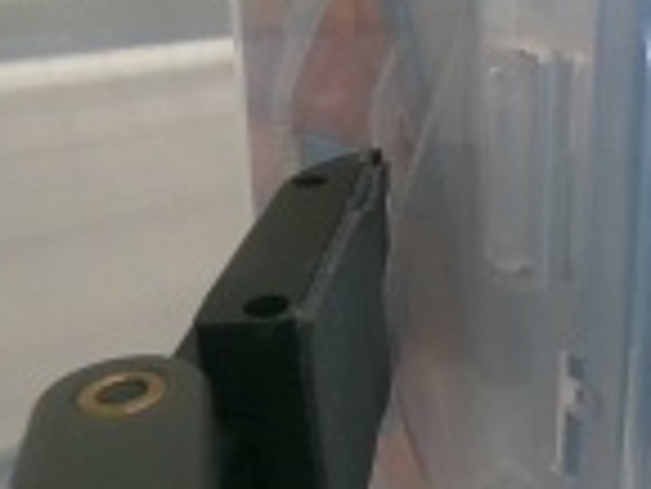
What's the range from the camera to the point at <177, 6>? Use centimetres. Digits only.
45.0
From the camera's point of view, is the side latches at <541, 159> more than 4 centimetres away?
Yes.
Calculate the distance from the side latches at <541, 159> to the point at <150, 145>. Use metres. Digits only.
0.317
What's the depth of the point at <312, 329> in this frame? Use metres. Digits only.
0.080
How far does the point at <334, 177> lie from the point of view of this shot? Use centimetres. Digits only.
10.8
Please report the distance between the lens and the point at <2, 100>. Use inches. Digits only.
15.2
